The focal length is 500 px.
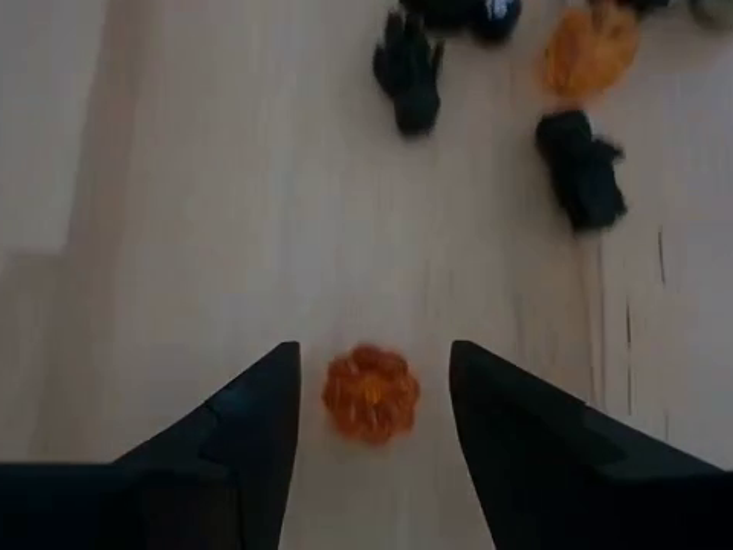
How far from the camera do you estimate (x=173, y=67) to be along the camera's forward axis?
14.1 centimetres

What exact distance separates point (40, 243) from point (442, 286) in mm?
107

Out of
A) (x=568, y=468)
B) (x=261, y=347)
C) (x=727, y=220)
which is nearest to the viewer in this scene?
(x=568, y=468)

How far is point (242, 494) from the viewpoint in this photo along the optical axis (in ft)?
0.20

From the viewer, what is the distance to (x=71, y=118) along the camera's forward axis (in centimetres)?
13.4

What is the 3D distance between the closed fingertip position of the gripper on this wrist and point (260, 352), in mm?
32

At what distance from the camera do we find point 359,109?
14.3 cm

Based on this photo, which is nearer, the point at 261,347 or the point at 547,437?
the point at 547,437

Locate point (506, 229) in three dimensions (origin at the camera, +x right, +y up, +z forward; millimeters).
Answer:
(37, 12, 139)

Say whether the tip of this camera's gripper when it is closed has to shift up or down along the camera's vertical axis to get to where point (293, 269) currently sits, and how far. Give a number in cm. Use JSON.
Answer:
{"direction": "up", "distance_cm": 2.1}

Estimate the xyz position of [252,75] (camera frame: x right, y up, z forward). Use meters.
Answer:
(-0.033, 0.058, 0.142)

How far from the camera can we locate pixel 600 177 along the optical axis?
5.18 inches

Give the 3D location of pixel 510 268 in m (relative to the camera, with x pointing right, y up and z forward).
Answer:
(0.038, 0.002, 0.136)

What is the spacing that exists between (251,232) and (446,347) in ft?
0.20

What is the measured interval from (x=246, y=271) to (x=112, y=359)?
41 mm

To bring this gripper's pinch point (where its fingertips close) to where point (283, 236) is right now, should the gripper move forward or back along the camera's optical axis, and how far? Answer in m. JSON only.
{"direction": "forward", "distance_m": 0.023}

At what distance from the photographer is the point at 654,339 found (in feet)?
0.44

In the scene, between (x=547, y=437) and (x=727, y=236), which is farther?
(x=727, y=236)

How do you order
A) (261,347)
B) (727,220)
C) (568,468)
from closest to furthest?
(568,468)
(261,347)
(727,220)

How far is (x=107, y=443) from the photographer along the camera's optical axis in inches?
4.55

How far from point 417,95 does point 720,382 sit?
0.11 metres

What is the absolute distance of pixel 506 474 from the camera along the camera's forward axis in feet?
0.27

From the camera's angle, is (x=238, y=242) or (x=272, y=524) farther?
(x=238, y=242)

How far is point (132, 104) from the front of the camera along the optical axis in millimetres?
137

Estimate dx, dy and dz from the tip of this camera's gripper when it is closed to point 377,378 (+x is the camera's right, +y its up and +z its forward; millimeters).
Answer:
(2, -5, 8)

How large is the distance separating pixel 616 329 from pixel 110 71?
0.517ft
